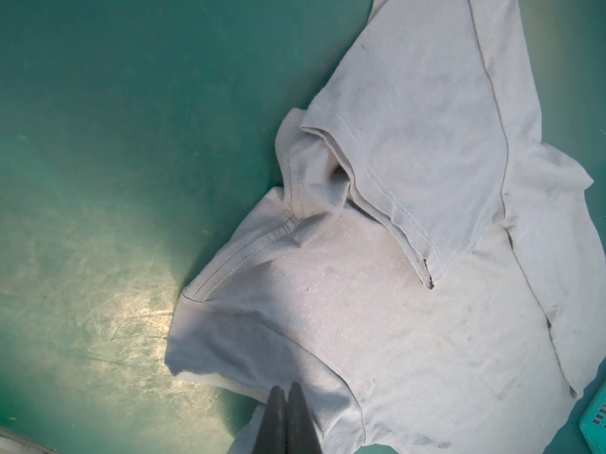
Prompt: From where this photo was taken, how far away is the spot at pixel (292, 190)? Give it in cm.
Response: Depth: 16.2 centimeters.

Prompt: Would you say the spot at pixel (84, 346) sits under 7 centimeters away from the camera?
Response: No

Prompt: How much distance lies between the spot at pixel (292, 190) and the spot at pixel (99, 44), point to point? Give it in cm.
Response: approx 12.8 centimeters

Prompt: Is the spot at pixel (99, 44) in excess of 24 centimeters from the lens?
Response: No

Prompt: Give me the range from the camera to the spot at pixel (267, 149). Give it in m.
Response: It's roughly 0.178 meters from the lens.

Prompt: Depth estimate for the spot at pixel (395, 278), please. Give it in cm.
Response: Somewhere near 24.3 centimeters.

